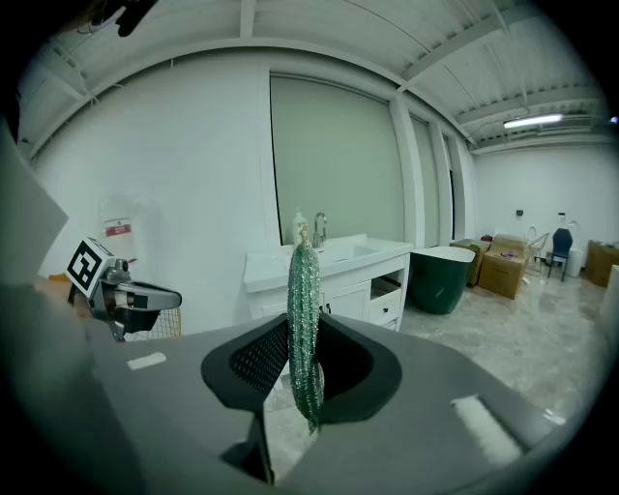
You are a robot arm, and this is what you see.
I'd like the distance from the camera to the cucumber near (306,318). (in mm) Approx. 84 millimeters.
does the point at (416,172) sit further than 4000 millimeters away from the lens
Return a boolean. False
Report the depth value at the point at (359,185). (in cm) Approx. 136.9 centimeters.
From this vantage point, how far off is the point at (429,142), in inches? Approx. 66.9 inches.
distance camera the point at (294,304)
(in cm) Approx. 8.8 centimeters.
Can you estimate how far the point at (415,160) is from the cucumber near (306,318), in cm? Approx. 214.4 centimeters.
